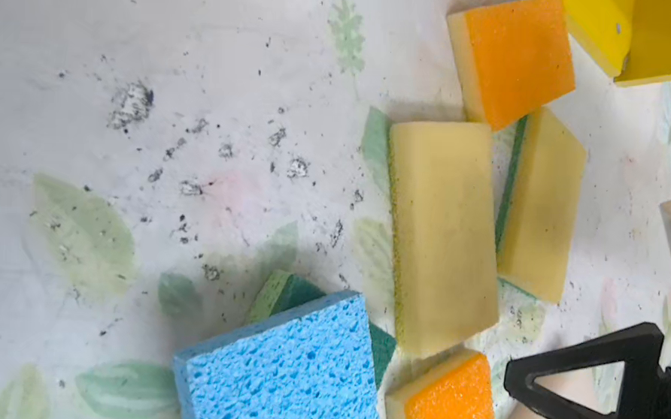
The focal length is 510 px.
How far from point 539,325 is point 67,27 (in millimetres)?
334

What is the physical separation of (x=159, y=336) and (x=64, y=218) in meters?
0.051

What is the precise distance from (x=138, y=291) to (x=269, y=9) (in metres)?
0.120

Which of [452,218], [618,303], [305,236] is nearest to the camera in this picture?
[305,236]

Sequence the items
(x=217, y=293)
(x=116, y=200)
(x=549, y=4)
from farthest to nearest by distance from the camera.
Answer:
(x=549, y=4), (x=217, y=293), (x=116, y=200)

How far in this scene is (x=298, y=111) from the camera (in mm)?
238

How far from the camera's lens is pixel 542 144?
330 millimetres

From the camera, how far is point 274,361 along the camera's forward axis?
19.5 cm

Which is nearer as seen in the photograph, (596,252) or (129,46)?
(129,46)

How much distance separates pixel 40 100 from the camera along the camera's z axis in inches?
7.18

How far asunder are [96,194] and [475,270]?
191 millimetres

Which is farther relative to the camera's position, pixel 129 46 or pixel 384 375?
pixel 384 375

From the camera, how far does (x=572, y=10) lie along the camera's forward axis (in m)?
0.369

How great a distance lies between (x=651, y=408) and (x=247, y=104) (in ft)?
0.761

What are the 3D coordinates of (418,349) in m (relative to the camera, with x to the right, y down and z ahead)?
(0.045, 0.069, 0.267)

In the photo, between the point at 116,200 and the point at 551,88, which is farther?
the point at 551,88

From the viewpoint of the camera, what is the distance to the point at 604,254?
17.14 inches

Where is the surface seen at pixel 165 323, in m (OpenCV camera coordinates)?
(-0.060, 0.039, 0.207)

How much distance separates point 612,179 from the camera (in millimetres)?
445

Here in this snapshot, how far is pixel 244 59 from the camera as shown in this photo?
222 millimetres

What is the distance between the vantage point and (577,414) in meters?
0.240

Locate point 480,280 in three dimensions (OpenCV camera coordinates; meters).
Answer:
(0.086, 0.039, 0.290)

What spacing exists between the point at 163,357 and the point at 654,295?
0.521 m
